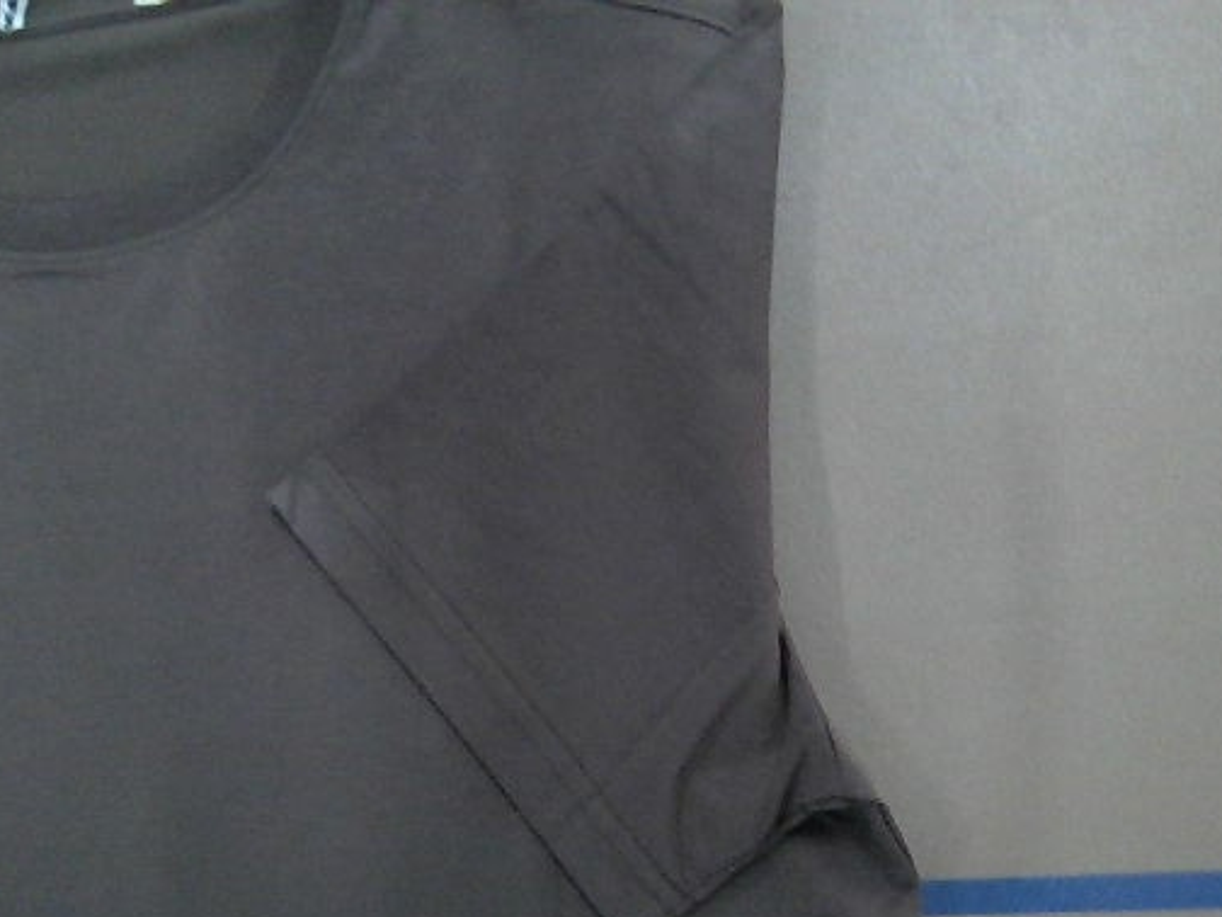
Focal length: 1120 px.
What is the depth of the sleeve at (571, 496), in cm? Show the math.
True span ≈ 14.2 cm
Edges: (300, 538), (767, 466)
Span in pixels = √((767 − 300)² + (538 − 466)²) = 473 px
Depth = focal length × true span ÷ span in pixels = 1120 × 14.2 ÷ 473 = 33.6 cm
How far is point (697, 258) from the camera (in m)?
0.326
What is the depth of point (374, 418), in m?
0.340
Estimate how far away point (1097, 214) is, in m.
0.311
